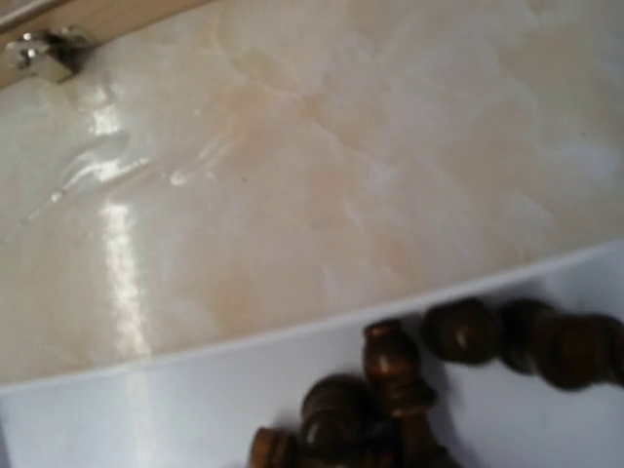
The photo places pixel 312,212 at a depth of 11.9 cm.
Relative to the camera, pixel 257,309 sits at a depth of 11.9 cm.
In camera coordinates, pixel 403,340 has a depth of 10.5 cm.
